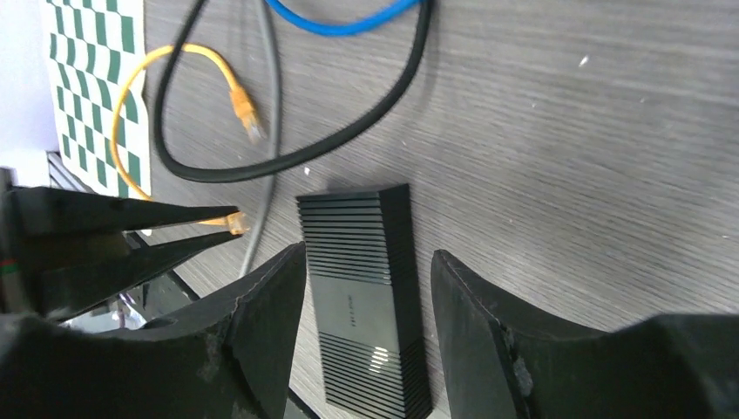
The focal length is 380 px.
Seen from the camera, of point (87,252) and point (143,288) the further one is point (143,288).
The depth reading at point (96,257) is 21.4 centimeters.
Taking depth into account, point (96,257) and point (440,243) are 19.6 centimeters apart.
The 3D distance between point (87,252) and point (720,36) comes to 29.8 centimeters.
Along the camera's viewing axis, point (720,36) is 12.5 centimeters out.
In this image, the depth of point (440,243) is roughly 20.5 centimeters.
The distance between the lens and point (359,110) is 22.4 centimeters.
